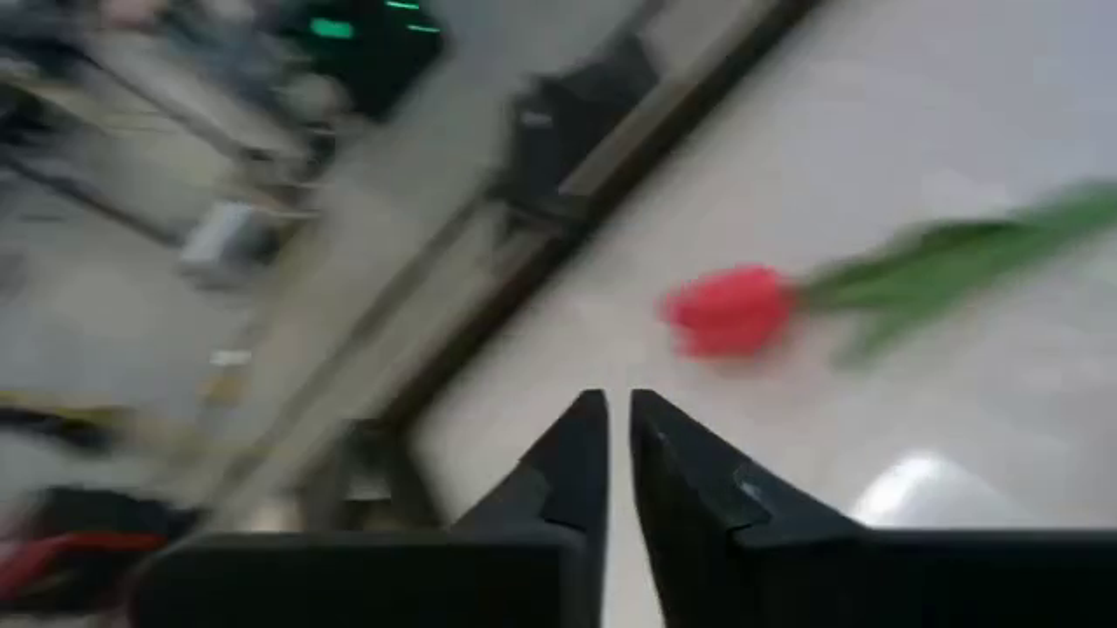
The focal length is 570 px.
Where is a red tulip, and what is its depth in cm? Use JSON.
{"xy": [733, 313], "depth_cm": 21.3}
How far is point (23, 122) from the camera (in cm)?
223.4
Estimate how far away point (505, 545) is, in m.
0.04
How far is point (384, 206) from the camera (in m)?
2.13
